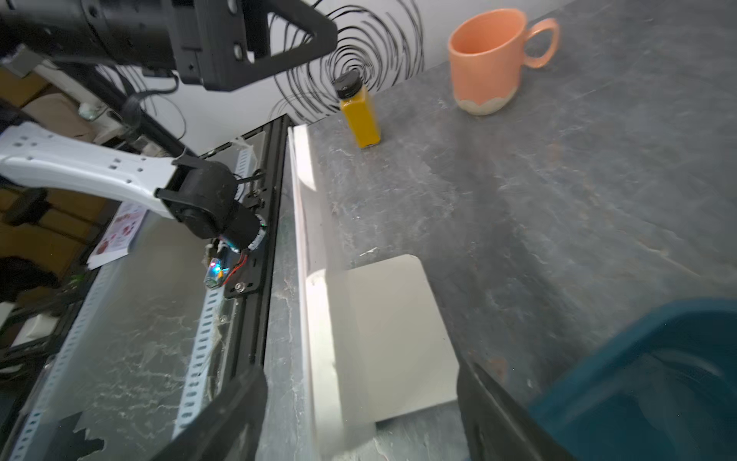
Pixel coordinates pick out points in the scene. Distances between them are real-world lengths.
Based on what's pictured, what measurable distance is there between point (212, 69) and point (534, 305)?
0.316m

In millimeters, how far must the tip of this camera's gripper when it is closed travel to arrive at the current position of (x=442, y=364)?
195

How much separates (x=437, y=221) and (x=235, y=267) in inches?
12.58

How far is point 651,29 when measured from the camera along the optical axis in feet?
1.138

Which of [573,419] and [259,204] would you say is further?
[259,204]

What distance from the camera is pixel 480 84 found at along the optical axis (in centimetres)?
34.2

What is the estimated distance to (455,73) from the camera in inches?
13.98

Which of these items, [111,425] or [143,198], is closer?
[143,198]

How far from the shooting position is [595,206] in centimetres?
27.1

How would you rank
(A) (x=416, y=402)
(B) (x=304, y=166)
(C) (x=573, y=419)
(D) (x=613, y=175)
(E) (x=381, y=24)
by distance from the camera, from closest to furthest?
(B) (x=304, y=166)
(C) (x=573, y=419)
(A) (x=416, y=402)
(D) (x=613, y=175)
(E) (x=381, y=24)

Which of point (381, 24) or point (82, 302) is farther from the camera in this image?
point (82, 302)

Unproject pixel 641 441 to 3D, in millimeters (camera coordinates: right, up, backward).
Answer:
(200, -141, -183)

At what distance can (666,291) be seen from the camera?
22.0cm

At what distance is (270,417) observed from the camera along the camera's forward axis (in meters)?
0.296

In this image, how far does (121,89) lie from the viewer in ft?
1.782

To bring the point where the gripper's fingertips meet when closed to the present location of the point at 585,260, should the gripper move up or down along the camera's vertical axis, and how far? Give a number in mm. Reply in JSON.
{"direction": "up", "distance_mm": 22}

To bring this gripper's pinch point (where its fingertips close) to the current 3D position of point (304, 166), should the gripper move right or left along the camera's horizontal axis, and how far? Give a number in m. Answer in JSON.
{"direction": "left", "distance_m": 0.032}

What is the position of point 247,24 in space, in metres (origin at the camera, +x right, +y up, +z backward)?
(-0.073, 0.123, -0.166)

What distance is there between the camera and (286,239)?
16.63 inches

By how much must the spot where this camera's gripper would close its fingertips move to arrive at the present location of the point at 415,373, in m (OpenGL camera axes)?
(0.055, -0.085, -0.167)

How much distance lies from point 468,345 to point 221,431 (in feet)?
0.802

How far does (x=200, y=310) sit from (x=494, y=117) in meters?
0.532

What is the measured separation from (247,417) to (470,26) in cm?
46.0

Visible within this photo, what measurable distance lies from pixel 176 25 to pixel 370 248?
0.272m

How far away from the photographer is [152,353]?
1.349 feet

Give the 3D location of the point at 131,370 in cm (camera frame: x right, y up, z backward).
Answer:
(-36.8, -21.0, -41.2)

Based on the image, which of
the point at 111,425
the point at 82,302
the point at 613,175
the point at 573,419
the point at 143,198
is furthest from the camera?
the point at 82,302
